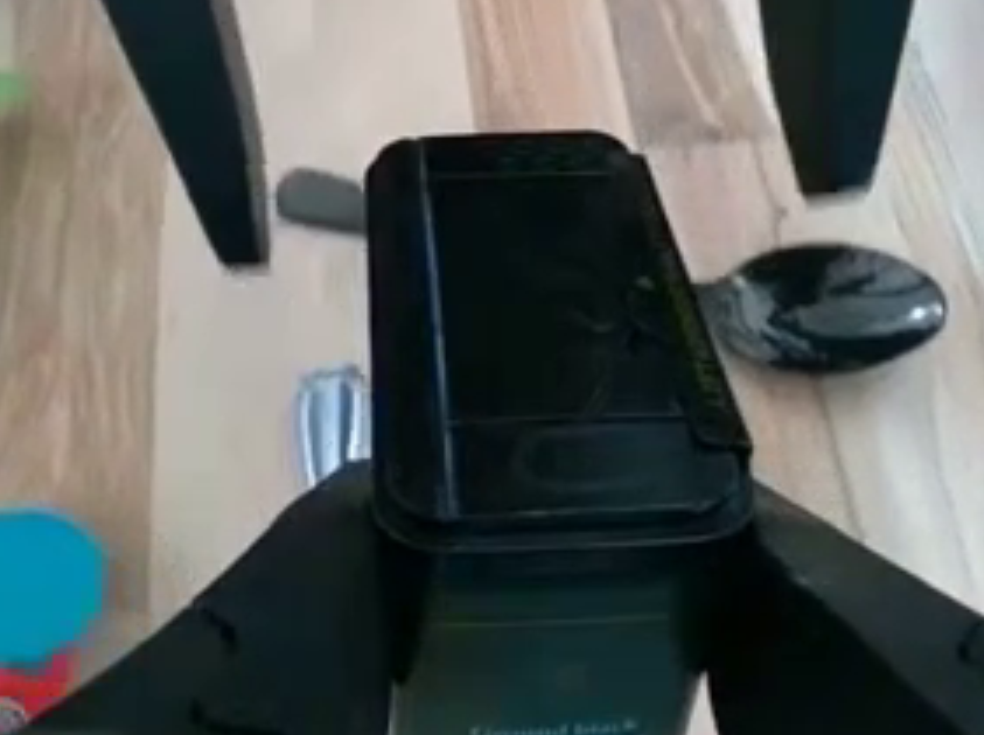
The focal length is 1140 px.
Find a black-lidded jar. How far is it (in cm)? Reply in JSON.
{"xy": [558, 421], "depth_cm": 9.4}
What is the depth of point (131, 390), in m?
0.287
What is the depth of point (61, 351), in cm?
29.3
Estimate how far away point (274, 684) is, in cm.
6.5
